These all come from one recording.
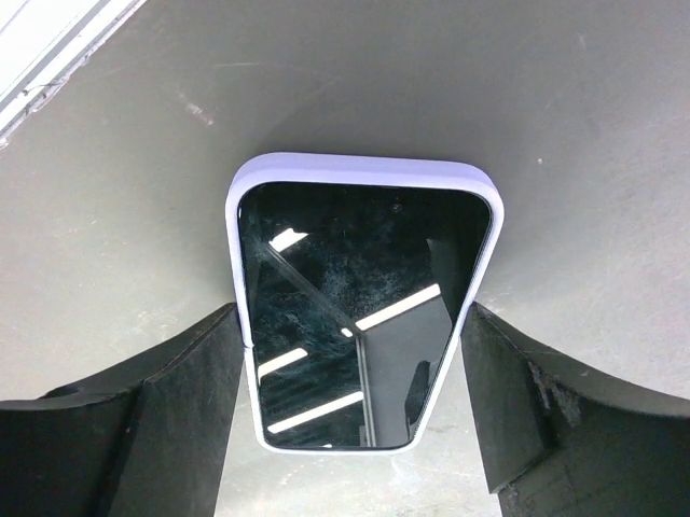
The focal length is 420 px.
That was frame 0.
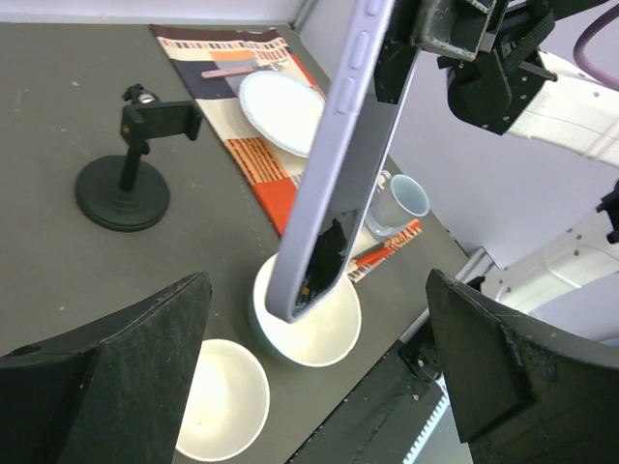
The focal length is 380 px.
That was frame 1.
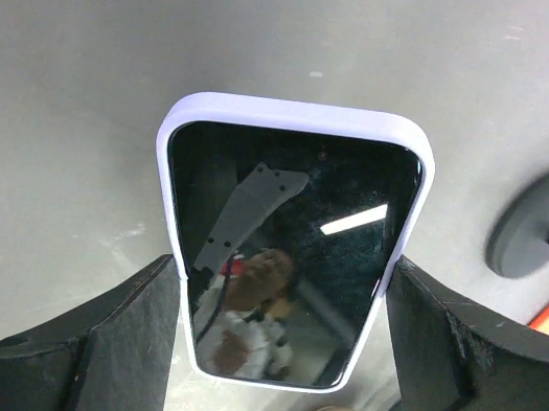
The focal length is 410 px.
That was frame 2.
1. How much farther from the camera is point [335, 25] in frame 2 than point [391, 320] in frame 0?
49 millimeters.
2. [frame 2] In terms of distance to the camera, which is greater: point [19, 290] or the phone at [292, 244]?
Point [19, 290].
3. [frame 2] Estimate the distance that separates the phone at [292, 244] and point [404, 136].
49 millimeters.
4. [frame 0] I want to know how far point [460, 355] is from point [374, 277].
65 millimeters.
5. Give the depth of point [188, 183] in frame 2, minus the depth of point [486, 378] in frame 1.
24 millimeters.
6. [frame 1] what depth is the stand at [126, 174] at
455 millimeters.
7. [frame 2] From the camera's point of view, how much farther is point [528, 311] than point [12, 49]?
336 millimeters.
